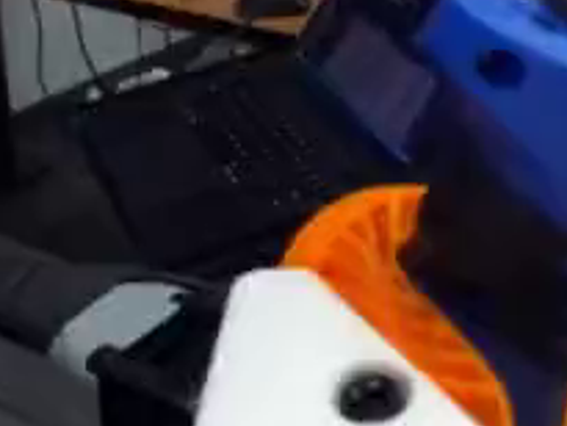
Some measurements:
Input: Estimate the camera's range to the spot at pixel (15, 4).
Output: 3.005 metres
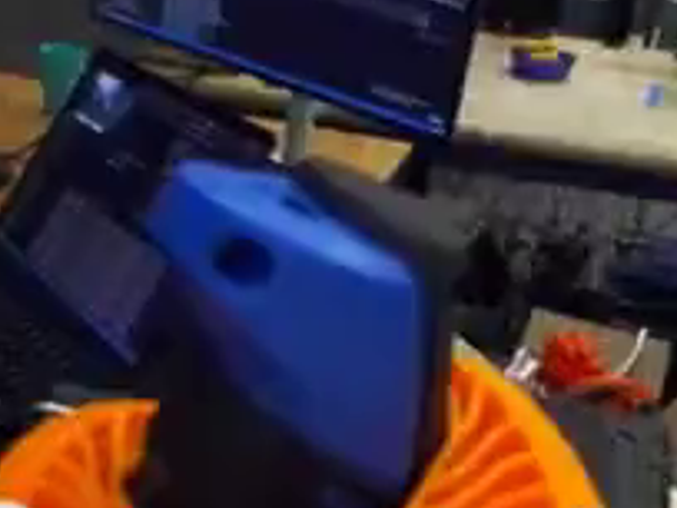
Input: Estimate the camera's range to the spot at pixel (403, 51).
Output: 1.459 metres
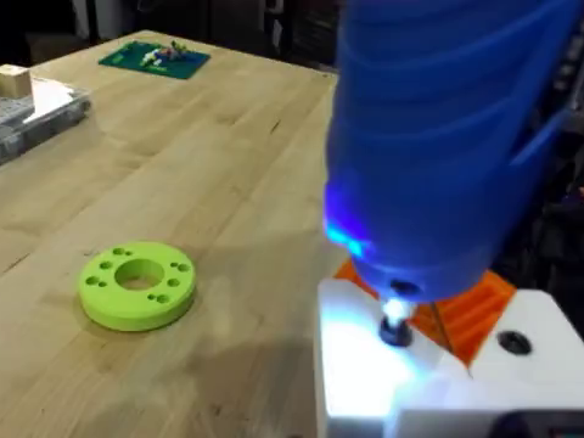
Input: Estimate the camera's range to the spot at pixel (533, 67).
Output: 0.075 metres
